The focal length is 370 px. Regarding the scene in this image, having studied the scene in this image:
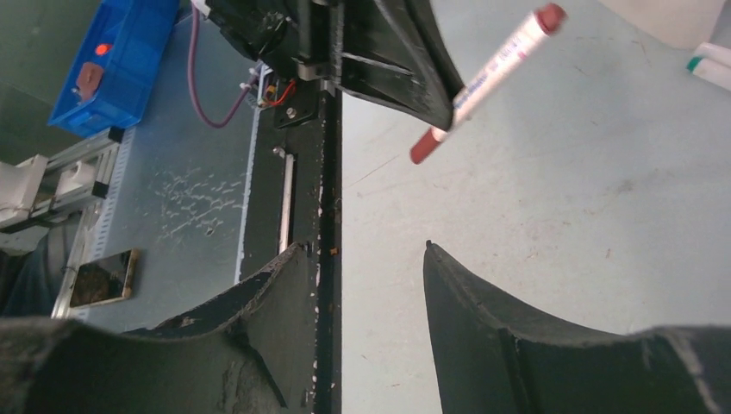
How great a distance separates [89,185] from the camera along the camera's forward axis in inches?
27.53

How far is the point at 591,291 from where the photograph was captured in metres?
0.28

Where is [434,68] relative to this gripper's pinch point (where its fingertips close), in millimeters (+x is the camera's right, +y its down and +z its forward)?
(38, -93, 55)

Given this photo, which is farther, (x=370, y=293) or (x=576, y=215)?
(x=370, y=293)

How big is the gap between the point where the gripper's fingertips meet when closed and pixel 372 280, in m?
0.23

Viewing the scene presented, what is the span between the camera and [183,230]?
1.808ft

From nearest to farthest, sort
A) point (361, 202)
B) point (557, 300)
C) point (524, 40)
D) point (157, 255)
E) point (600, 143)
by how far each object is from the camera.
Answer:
point (524, 40) < point (557, 300) < point (600, 143) < point (361, 202) < point (157, 255)

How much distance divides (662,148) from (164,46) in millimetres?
881

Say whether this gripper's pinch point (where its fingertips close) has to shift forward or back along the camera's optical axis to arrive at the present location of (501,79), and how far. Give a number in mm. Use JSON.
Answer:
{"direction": "forward", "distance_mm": 29}

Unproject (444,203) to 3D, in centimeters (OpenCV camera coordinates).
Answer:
(7.4, -0.4, 36.7)

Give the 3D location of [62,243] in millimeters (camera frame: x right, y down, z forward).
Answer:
(-656, 78, 788)

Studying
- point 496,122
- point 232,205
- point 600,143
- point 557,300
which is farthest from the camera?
point 232,205

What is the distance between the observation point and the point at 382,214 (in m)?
0.40

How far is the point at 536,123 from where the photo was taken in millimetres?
346

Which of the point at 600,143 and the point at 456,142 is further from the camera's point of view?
the point at 456,142

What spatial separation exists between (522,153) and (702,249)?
14.8cm

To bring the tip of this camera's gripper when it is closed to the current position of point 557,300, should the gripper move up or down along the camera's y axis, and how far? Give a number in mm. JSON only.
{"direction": "down", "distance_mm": 57}

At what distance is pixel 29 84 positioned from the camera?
133.3cm

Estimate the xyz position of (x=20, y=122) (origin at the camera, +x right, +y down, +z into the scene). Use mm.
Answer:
(-1330, -325, 1406)

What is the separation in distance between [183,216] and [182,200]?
2.9cm

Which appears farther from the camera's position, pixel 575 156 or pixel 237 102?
pixel 237 102

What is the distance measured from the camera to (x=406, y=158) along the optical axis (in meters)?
0.41

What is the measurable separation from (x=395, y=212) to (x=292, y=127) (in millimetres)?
211

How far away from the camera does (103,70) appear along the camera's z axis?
2.184 ft

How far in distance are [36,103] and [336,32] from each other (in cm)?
170.2

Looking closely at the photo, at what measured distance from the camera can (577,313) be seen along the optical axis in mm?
282

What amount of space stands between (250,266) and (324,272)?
10.9 cm
